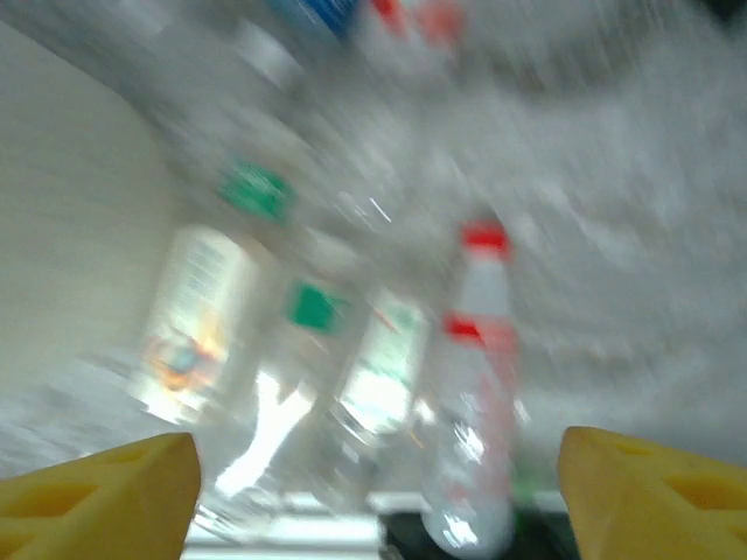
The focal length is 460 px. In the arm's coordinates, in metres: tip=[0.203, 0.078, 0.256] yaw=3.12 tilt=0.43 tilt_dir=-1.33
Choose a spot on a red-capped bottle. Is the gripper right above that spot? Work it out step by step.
Red-capped bottle: pixel (473, 397)
Where the gripper would land: (416, 319)
Offset right in the picture ≈ 0.040 m
Offset up in the picture ≈ -0.057 m
Picture right, in the arm's axes = (cos(yaw), sin(yaw)) = (cos(3.12), sin(3.12)) = (-1.000, 0.022)
Picture up, in the arm's axes = (-sin(yaw), cos(yaw)) = (-0.022, -1.000)
Move = offset right * picture right + offset up * picture up = 0.040 * (-1.000, 0.022) + (-0.057) * (-0.022, -1.000) = (-0.039, 0.058) m
Goal = tip + move = (0.203, 0.078) + (-0.039, 0.058) = (0.164, 0.136) m
Distance to move = sqrt((-0.039)^2 + 0.058^2) = 0.070 m
Lined up (within 0.02 m)? 0.070 >= 0.02, so no
